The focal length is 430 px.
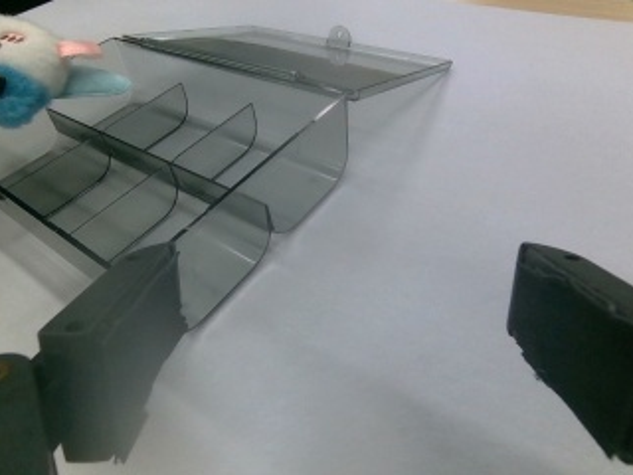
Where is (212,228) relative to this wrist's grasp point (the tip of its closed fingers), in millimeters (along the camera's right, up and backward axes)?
(-42, 9, -36)

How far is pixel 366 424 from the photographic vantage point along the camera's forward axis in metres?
0.136

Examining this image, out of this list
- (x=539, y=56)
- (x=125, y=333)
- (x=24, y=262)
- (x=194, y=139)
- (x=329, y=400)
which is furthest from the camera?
(x=539, y=56)

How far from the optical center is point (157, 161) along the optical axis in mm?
202

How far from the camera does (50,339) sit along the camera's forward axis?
0.060 metres

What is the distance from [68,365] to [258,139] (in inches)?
7.66

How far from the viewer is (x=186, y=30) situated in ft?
1.267

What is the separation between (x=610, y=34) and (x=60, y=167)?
14.37 inches

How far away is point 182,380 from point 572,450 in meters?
0.125

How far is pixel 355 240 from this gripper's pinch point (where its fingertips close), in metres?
0.078

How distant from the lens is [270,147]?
0.786 feet

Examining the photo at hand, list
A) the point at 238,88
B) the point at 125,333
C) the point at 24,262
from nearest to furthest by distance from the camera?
the point at 125,333, the point at 24,262, the point at 238,88

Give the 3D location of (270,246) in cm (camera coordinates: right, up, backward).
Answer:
(-2.1, -0.4, -19.2)

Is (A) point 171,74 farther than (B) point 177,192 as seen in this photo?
Yes

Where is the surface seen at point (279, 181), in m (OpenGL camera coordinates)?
(-0.015, 0.023, -0.172)

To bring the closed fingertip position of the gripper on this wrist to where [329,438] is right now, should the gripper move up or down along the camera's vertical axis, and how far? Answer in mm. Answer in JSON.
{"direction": "down", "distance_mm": 57}

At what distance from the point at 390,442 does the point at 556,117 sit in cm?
19.6

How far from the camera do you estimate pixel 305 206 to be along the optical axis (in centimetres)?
19.9

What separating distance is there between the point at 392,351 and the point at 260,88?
0.146 metres

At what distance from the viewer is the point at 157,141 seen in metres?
0.260

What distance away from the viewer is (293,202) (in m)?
0.188

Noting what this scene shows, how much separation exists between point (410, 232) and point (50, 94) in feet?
0.564

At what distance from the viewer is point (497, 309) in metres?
0.159

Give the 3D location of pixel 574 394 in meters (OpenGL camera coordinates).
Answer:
(0.045, -0.028, -0.076)

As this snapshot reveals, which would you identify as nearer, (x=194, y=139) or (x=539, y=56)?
(x=194, y=139)

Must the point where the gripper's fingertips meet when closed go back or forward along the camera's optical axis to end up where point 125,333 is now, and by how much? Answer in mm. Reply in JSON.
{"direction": "back", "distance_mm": 46}

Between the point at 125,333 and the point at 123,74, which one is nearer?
the point at 125,333
